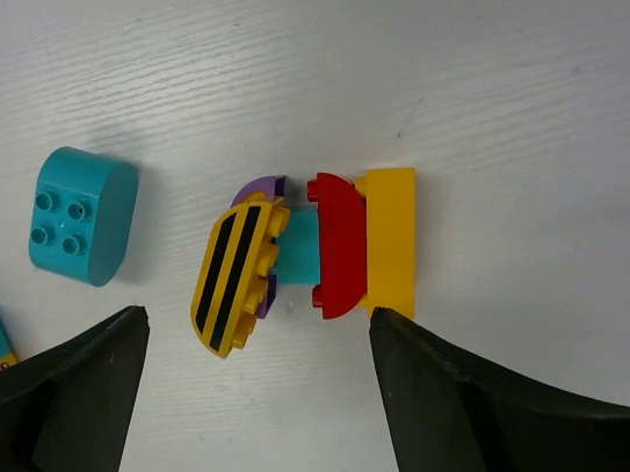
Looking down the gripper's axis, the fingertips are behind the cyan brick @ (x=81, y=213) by 64 mm.
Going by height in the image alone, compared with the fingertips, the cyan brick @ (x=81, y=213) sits higher.
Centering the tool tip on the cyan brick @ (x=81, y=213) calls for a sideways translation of 79 mm left.
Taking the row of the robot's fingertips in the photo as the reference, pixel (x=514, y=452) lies below it.
